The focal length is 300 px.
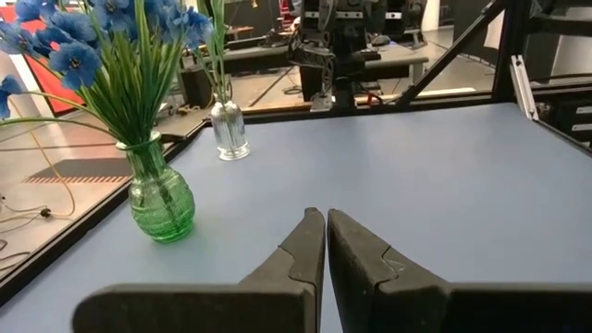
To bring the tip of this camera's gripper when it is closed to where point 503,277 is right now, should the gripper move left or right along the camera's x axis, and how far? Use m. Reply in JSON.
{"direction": "right", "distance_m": 0.179}

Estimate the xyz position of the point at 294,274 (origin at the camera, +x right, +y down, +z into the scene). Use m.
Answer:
(-0.001, 0.021, 0.061)

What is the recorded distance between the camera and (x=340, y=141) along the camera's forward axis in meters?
0.600

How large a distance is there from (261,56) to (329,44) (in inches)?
18.73

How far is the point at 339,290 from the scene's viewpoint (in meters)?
0.086

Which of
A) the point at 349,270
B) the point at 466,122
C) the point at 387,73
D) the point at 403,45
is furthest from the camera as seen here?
the point at 403,45

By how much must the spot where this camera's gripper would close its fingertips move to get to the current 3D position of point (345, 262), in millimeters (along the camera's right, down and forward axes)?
(2, 5, -31)

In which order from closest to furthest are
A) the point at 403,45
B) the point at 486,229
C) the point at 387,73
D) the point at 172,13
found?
1. the point at 172,13
2. the point at 486,229
3. the point at 387,73
4. the point at 403,45

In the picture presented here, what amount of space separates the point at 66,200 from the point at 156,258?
107.08 inches

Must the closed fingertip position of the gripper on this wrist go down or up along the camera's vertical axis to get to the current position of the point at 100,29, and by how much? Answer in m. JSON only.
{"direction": "up", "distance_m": 0.142}

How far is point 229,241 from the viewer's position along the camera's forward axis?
37.0 cm

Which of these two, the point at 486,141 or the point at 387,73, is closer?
the point at 486,141

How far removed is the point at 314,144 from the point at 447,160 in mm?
245

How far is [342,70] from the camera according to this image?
69.0 cm

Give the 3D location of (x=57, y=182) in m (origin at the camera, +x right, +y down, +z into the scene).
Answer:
(-2.257, 0.125, 2.776)

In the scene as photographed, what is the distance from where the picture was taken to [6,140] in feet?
13.757

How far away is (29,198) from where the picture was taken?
2.556 m

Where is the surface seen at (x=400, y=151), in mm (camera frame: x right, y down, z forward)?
(179, -32, 529)

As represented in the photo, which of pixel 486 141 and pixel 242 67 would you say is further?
pixel 242 67

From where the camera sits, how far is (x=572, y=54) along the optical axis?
3.333 m

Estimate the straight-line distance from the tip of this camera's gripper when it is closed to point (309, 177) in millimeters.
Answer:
380

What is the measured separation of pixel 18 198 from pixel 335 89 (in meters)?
3.168

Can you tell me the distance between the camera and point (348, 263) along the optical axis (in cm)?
7.5

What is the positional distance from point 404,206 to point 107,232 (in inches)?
16.16

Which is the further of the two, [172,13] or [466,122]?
[466,122]

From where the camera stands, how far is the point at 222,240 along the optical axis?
0.376 metres

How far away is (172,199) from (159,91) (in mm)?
126
